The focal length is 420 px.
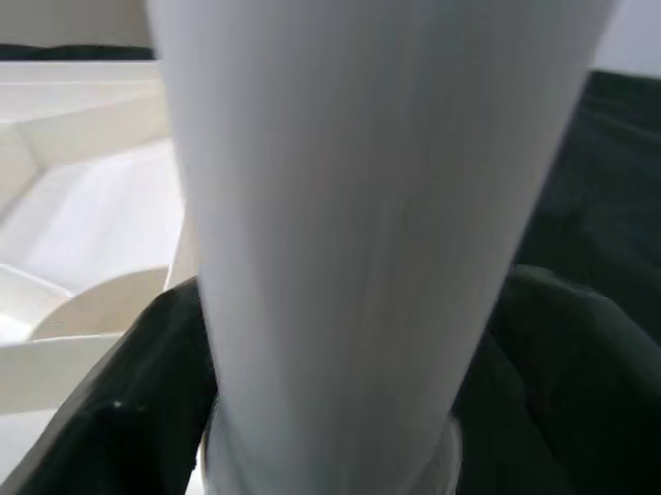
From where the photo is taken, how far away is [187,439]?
0.06m

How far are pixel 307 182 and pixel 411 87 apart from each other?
1.4 centimetres

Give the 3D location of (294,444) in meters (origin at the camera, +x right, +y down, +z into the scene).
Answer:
(-0.005, 0.029, 0.059)

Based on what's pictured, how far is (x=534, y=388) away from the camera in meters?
0.07

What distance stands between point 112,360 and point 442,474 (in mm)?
56

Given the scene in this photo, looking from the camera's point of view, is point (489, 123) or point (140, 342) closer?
point (489, 123)

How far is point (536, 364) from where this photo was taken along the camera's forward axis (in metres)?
0.07

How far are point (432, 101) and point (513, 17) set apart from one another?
0.01 meters

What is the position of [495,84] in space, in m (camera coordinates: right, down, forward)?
(0.016, -0.016, 0.041)

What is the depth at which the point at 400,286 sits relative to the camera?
0.05 m

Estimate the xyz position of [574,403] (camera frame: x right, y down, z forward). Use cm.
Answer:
(3.8, 2.5, 6.4)

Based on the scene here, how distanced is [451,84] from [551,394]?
55 mm

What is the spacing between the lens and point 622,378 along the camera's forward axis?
0.196ft

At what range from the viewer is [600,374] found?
2.45 inches

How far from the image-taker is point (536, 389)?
70 millimetres

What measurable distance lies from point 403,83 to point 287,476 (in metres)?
0.06

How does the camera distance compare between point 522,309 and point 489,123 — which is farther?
point 522,309

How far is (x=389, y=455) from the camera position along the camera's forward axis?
60 millimetres

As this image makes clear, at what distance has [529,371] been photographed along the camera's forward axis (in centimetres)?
7.2

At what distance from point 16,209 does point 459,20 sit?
0.925 feet

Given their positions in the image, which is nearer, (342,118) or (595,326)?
(342,118)
